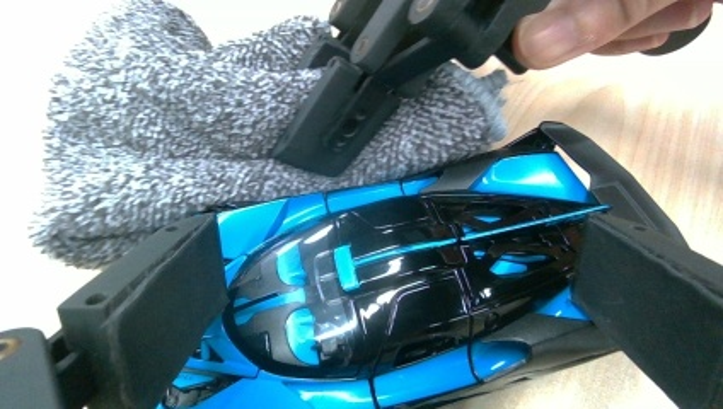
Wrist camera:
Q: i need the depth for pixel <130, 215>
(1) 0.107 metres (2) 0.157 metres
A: 1
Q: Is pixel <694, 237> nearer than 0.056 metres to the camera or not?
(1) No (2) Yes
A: 1
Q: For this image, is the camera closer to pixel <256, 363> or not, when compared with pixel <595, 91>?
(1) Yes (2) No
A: 1
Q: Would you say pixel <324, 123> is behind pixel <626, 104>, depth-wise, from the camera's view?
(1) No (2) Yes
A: 1
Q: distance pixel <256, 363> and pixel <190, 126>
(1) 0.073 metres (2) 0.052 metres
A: 1
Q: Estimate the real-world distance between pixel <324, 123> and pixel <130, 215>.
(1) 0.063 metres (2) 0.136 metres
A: 1
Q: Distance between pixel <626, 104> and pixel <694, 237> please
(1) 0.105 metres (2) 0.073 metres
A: 2
